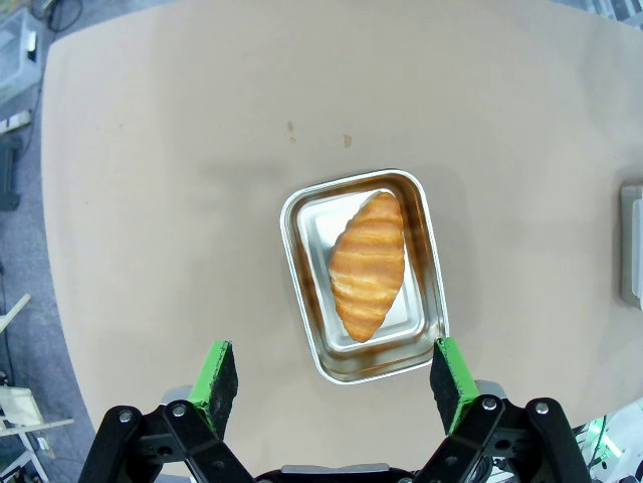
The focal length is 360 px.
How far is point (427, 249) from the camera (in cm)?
33.0
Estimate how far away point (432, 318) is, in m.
0.368
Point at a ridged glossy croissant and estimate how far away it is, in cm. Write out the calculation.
Position in the image: (367, 259)
Endpoints: (367, 202), (367, 340)
Apparent size = 340 - 202 = 138 px
Physical size ~ 13.3 cm
Distance from the camera = focal length * physical size / apparent size = 360 * 13.3 / 138 = 34.7 cm
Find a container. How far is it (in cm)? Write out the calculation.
Position in the image: (317, 211)
Endpoints: (345, 177), (389, 375)
Apparent size = sqrt((389 - 345)**2 + (375 - 177)**2) = 203 px
Physical size ~ 20.5 cm
Distance from the camera = focal length * physical size / apparent size = 360 * 20.5 / 203 = 36.4 cm
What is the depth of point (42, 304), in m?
1.247
